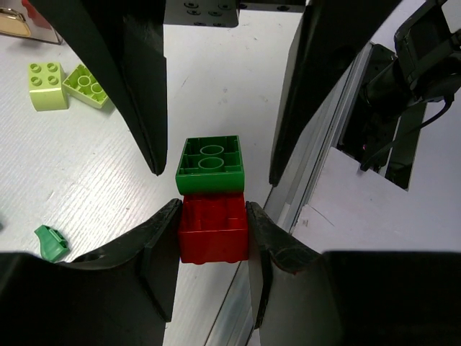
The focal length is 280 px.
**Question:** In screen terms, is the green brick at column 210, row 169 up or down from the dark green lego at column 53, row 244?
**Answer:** up

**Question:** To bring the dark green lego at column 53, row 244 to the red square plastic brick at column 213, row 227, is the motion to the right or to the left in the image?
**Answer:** right

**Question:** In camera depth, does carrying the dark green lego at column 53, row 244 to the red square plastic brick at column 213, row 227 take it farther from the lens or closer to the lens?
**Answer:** closer

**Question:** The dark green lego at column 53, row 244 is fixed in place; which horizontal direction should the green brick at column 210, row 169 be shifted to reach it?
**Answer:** left

